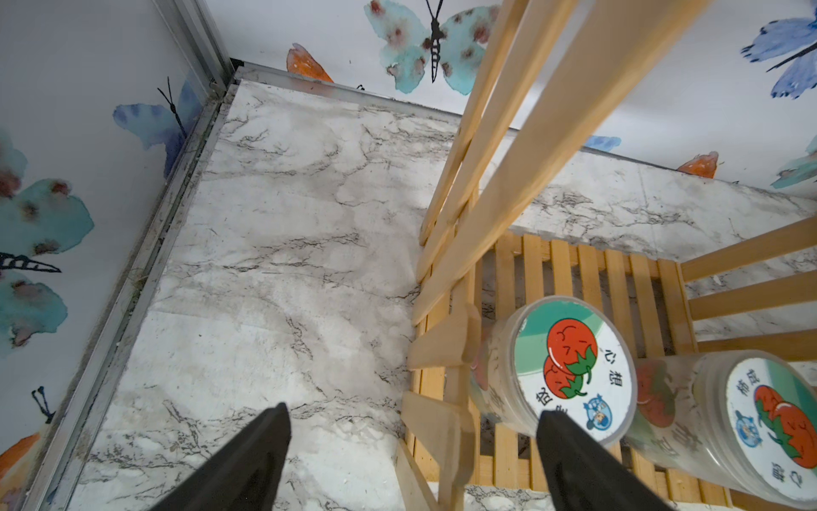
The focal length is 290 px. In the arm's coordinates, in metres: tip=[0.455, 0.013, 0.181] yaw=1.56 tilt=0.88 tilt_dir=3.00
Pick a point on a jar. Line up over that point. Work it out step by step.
Jar: pixel (724, 421)
Going straight down, the gripper lands at: (382, 402)
Error right in the image ≈ 0.202 m
Error up in the image ≈ -0.007 m
Image right, in the arm's axes = (cos(yaw), sin(yaw)) = (cos(1.56), sin(1.56)) = (0.011, 1.000)
Image up, in the arm's axes = (-sin(yaw), cos(yaw)) = (-1.000, 0.011)
Move = error right · image right + error up · image up = 0.202 · (0.011, 1.000) + (-0.007) · (-1.000, 0.011) = (0.009, 0.202) m
New position = tip + move = (0.455, 0.013) + (0.009, 0.202) = (0.464, 0.215) m
Length of the move = √(0.009² + 0.202²) = 0.202 m
Lined up to begin with (within 0.02 m)? 0.202 ≥ 0.02, so no
